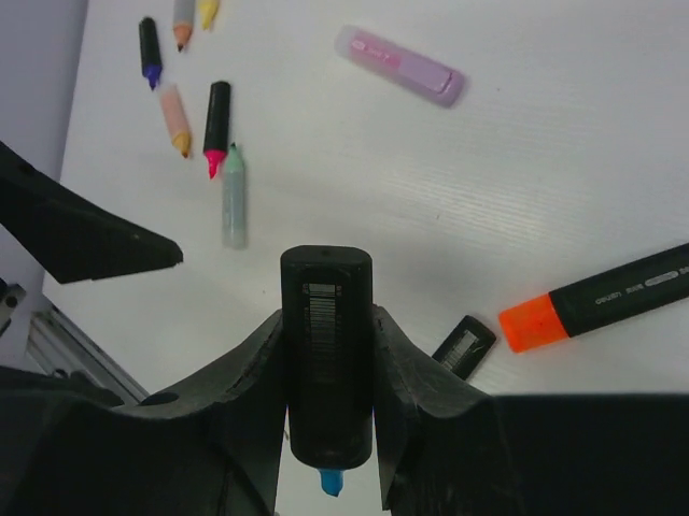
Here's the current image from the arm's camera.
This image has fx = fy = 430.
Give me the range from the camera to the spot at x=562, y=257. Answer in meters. 0.241 meters
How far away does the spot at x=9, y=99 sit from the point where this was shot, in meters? 0.612 meters
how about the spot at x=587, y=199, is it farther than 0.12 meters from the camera yes
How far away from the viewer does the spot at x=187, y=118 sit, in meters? 0.471 meters
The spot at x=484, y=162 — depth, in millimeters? 270 millimeters
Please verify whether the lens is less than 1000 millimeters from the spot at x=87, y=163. yes
